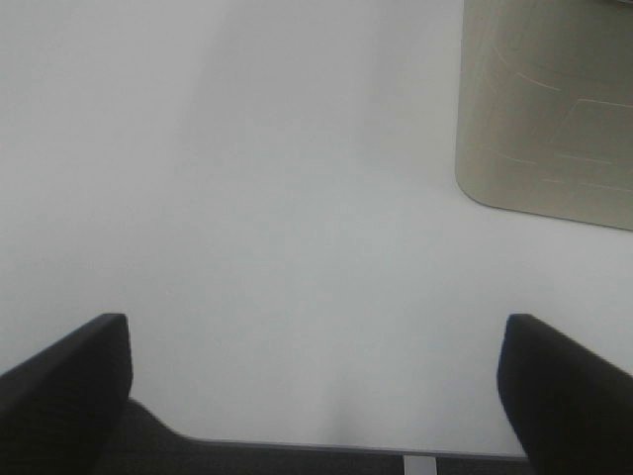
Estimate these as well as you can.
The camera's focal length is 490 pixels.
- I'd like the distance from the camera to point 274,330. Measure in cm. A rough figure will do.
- about 35 cm
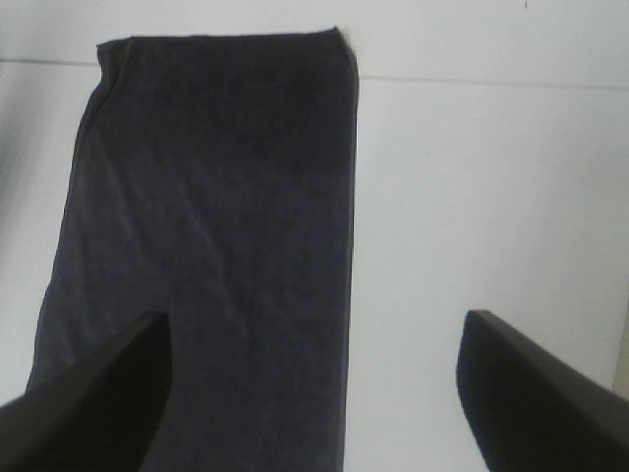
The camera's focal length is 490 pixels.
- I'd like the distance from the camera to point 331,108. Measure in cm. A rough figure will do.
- about 51 cm
